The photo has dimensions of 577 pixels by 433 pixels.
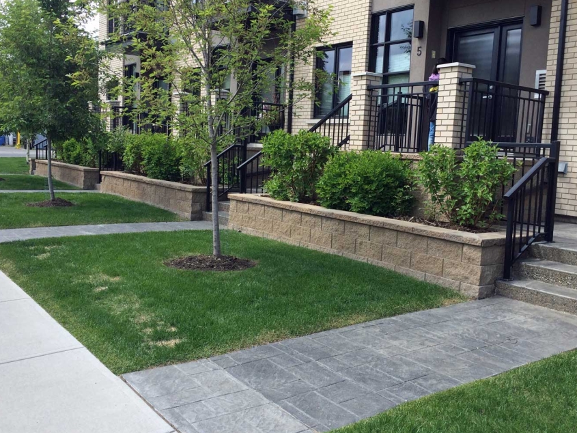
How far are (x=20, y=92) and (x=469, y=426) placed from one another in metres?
10.9

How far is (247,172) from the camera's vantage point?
12.6 meters

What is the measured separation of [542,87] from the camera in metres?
8.64

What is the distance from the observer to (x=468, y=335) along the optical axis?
16.4 feet

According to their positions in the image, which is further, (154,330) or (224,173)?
(224,173)

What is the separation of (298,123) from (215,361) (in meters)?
9.37

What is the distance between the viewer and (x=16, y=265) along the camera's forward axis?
702cm

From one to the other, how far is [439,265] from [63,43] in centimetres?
868

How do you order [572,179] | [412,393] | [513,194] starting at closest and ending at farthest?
[412,393]
[513,194]
[572,179]

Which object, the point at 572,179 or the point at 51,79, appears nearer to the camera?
the point at 572,179

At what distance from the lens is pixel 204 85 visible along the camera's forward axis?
6.73 m

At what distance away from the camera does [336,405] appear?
143 inches

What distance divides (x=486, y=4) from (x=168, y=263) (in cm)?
681

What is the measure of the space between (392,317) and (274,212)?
3.89 m

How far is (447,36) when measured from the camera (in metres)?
10.4

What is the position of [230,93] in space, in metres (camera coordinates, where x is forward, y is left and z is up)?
(7.44, 0.75, 1.60)

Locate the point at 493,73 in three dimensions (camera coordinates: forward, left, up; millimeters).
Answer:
(9591, -3443, 2404)

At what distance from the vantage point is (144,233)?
9.41m

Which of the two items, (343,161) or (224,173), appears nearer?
(343,161)

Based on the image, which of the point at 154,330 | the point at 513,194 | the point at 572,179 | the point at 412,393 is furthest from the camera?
the point at 572,179

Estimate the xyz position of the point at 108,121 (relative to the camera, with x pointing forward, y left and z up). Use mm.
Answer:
(17772, 5554, 2937)

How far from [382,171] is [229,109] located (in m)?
2.24

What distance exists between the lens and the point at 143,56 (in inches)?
268
